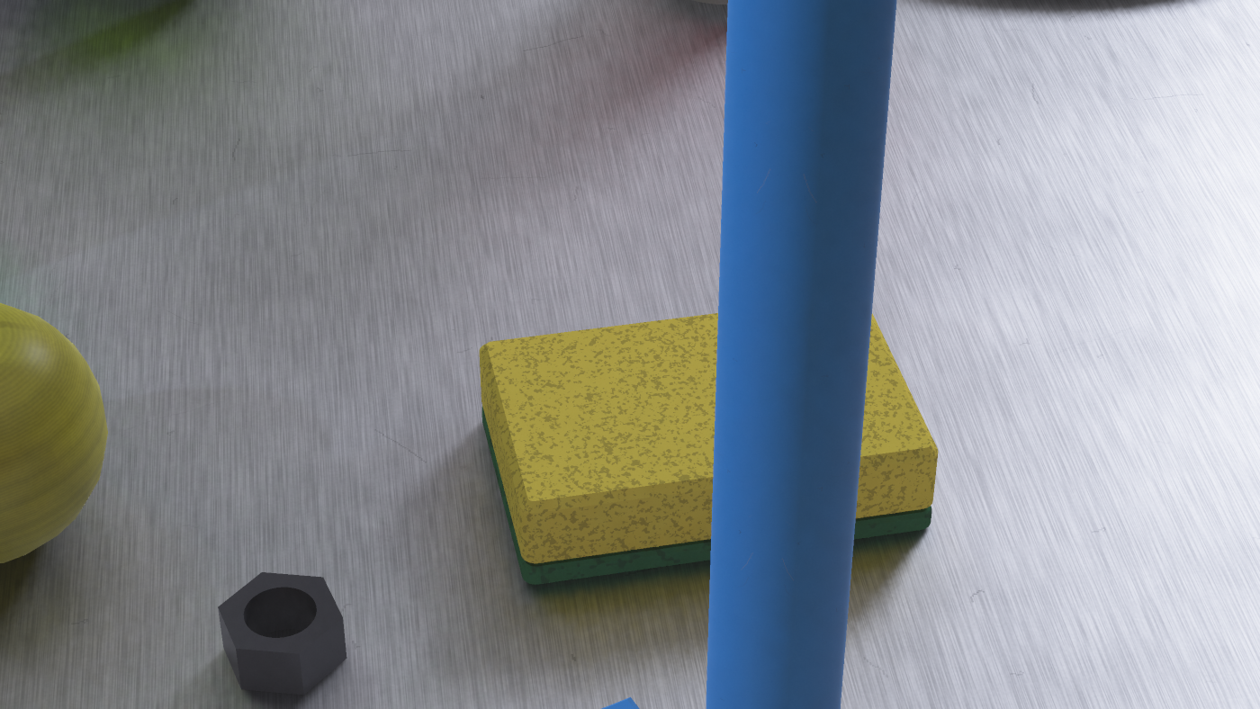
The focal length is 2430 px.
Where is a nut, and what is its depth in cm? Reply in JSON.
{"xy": [280, 612], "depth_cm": 57.6}
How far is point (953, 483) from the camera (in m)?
0.622
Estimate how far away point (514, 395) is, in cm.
60.8
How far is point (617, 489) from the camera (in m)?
0.580
